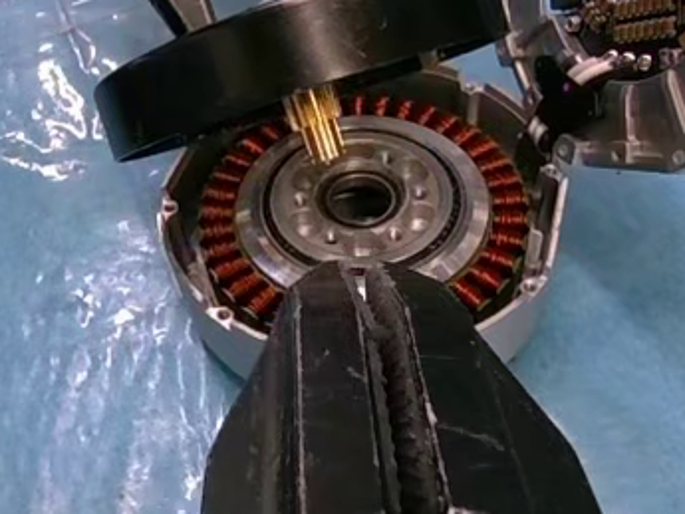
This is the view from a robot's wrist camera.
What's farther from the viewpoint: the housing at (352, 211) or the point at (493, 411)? The housing at (352, 211).
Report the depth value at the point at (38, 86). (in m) About 0.256 m.
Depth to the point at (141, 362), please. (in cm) About 19.2 cm.
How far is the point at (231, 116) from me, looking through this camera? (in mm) About 128 mm.
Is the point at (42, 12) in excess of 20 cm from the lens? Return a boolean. True
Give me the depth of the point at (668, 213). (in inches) About 8.5 in.
